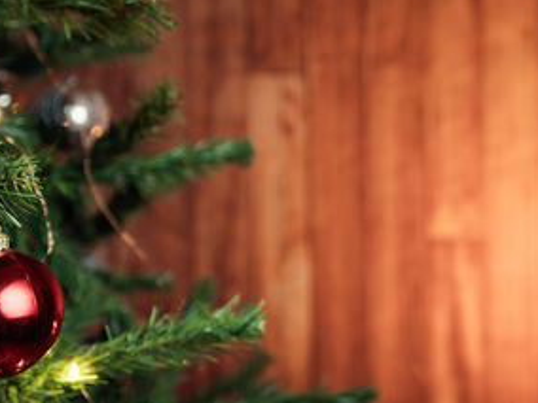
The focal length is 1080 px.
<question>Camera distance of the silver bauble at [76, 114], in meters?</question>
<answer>approx. 0.88 m</answer>
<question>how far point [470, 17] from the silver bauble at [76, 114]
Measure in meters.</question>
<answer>approx. 0.57 m</answer>
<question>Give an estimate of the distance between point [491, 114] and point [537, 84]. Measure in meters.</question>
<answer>approx. 0.07 m</answer>
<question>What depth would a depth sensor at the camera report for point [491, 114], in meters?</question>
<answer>approx. 1.31 m</answer>
